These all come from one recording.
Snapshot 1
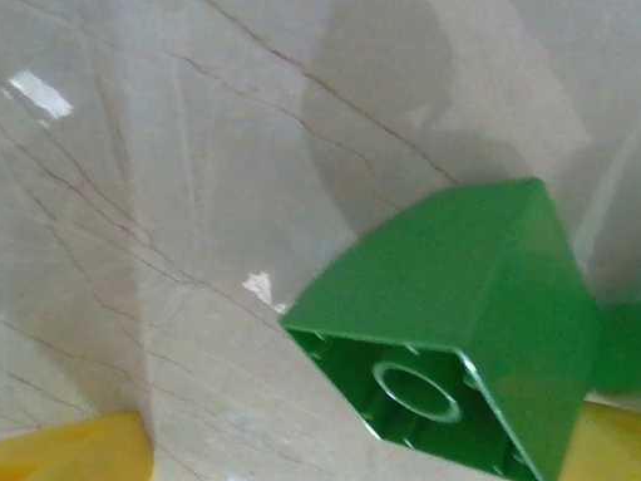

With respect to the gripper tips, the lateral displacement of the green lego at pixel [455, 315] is one centimetre to the right.
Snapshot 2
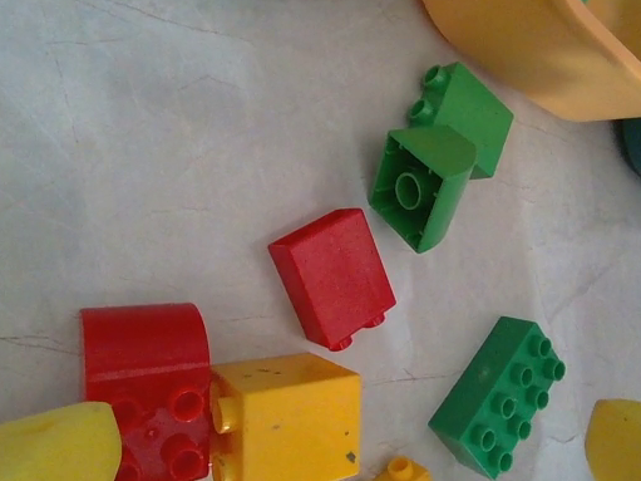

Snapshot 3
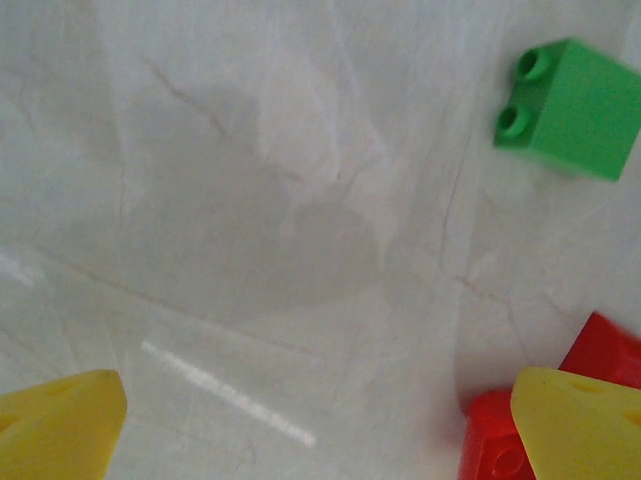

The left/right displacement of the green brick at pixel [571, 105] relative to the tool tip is seven centimetres to the right.
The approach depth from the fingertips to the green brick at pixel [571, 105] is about five centimetres.
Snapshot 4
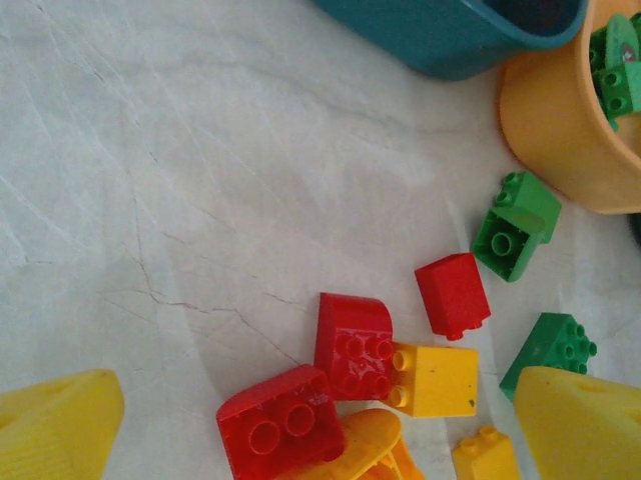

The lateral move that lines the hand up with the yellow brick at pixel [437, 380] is six centimetres to the right.
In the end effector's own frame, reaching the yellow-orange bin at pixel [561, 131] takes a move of fourteen centimetres to the right, three centimetres up and sixteen centimetres forward.
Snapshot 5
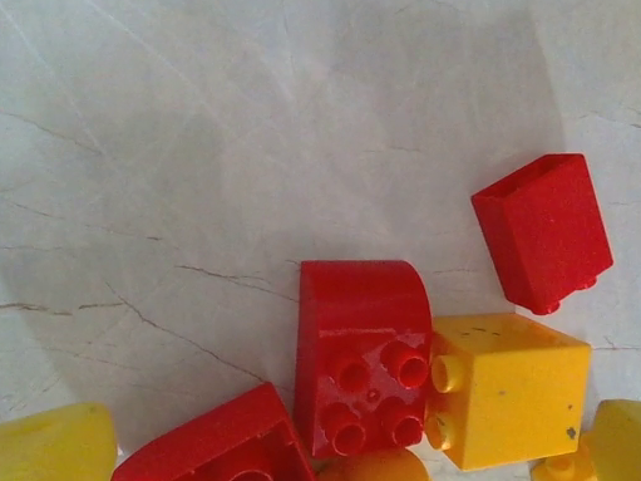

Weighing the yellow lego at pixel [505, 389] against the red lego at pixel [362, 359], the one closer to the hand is the red lego.
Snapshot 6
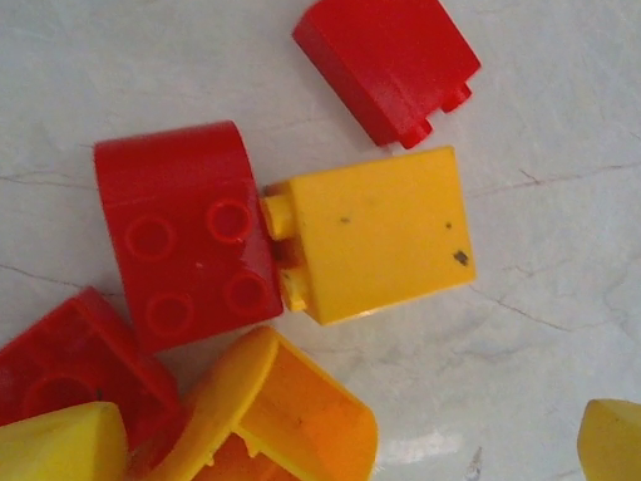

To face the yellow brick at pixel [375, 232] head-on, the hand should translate one centimetre to the right and three centimetres up.
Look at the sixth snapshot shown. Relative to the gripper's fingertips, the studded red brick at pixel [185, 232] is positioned three centimetres to the left, three centimetres up and two centimetres forward.
